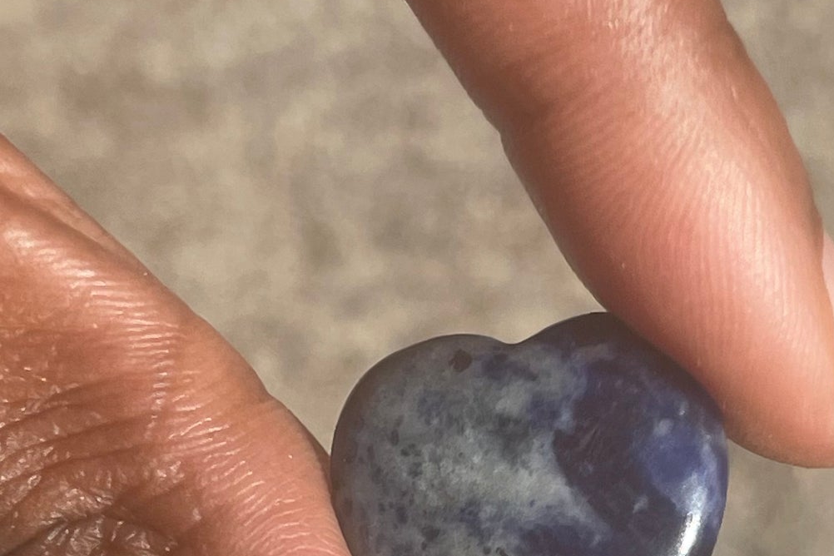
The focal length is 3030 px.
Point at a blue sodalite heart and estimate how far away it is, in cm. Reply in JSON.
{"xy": [533, 503], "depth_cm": 15.3}
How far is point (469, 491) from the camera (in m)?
0.15
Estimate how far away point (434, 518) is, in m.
0.15
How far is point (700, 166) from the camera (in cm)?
16.6
